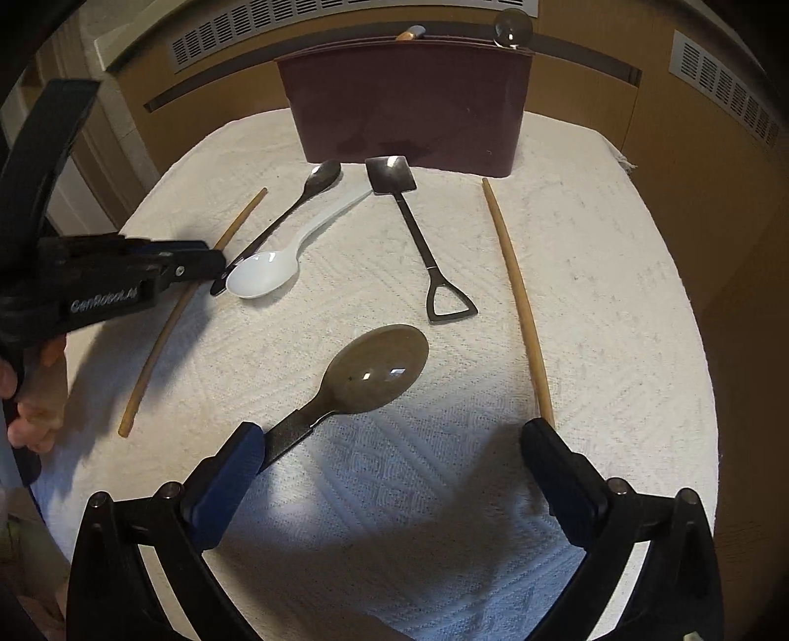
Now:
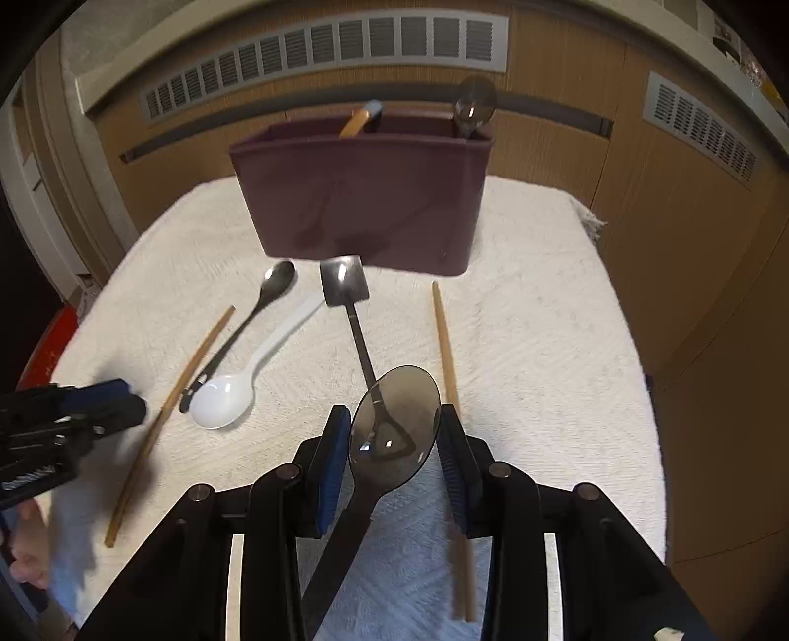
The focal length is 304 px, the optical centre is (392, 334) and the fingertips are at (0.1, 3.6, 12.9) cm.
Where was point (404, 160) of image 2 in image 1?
[454, 65]
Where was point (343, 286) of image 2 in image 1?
[391, 177]
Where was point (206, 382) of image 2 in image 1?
[244, 260]
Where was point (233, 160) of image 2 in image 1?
[281, 67]
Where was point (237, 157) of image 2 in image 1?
[285, 63]
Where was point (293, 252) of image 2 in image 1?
[336, 157]
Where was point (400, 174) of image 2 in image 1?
[449, 77]
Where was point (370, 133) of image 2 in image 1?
[422, 40]
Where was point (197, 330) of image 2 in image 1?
[236, 223]
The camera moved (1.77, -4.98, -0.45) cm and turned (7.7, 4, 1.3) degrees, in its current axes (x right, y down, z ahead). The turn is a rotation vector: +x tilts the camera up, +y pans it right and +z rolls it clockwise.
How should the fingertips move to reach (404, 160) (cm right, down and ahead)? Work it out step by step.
Match in image 1: (454, 65)
Lens distortion: too large to triangulate
Estimated depth ≈ 15.7 cm
Right of the camera ≈ 0.7 cm
Down from the camera ≈ -10.2 cm
Offset = (right, down, depth) - fingertips = (0.7, -10.2, 15.7) - (0.1, 3.6, 12.9) = (0.6, -13.8, 2.8) cm
If I closed now, would that point be between the fingertips? no
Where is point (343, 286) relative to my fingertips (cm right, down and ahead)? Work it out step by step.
Match in image 1: (391, 177)
Lens distortion: too large to triangulate
Estimated depth ≈ 21.1 cm
Right of the camera = (x - centre x) * depth / focal length = (343 - 392) * 21.1 / 304 = -3.4 cm
Down from the camera = (y - centre y) * depth / focal length = (286 - 334) * 21.1 / 304 = -3.3 cm
Offset = (right, down, depth) - fingertips = (-3.4, -3.3, 21.1) - (0.1, 3.6, 12.9) = (-3.5, -6.9, 8.2) cm
If I closed now, would that point be between the fingertips? no
